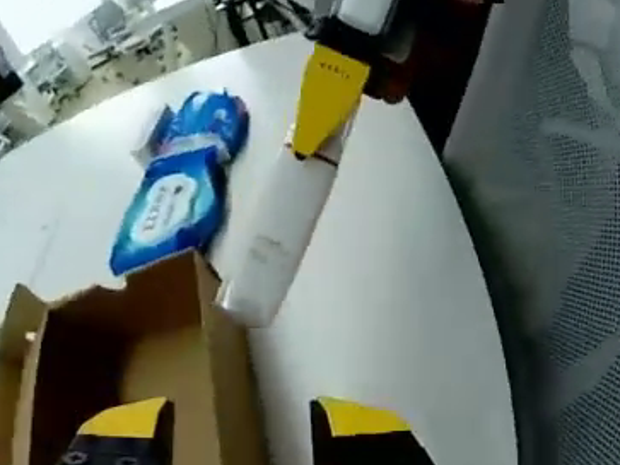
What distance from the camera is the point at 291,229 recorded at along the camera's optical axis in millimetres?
152

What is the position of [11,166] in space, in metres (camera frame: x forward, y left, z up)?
(0.771, 0.854, 0.205)

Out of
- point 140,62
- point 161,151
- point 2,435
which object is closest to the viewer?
point 2,435

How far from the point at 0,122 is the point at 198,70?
3097mm

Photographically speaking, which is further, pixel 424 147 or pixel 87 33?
pixel 87 33

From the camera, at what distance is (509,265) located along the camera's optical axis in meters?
0.289

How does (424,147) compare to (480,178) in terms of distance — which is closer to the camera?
(480,178)

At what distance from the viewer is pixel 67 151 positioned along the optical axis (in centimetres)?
67.0

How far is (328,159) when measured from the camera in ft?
0.498

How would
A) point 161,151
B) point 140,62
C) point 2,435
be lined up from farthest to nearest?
point 140,62, point 161,151, point 2,435

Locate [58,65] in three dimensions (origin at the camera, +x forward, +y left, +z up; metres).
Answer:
(3.391, 3.052, 2.183)

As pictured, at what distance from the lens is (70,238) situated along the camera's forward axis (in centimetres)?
44.9

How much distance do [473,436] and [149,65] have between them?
3926 mm

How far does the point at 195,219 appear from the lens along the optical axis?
0.356m

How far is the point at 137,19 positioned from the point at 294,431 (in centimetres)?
240.4

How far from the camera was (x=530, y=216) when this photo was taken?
0.269 meters

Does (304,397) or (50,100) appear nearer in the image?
(304,397)

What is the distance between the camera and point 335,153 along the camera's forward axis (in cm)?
15.2

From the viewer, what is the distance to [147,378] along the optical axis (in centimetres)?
28.1

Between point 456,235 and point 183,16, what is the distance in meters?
2.256

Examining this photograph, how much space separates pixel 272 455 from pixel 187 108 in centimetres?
44.7

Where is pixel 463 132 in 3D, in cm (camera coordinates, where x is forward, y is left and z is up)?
(34.6, -16.4, 10.3)

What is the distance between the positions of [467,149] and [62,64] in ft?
16.036
